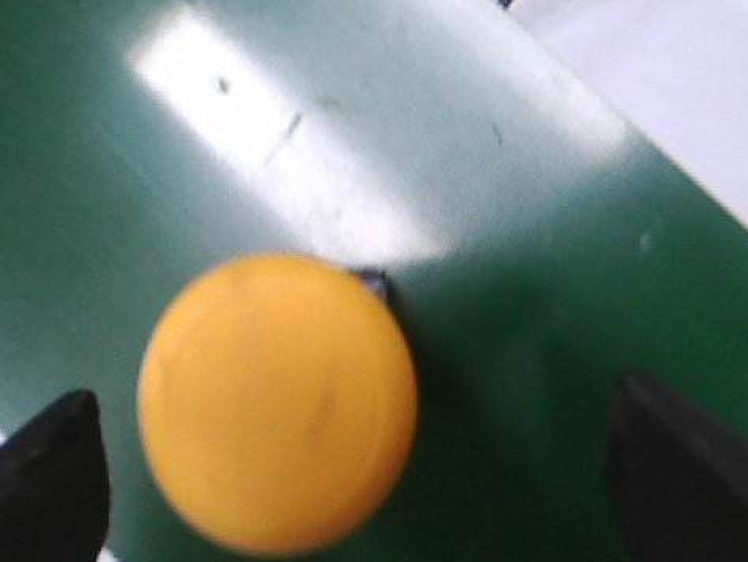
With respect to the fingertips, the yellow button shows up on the left side of the frame.
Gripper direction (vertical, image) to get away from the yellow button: down.
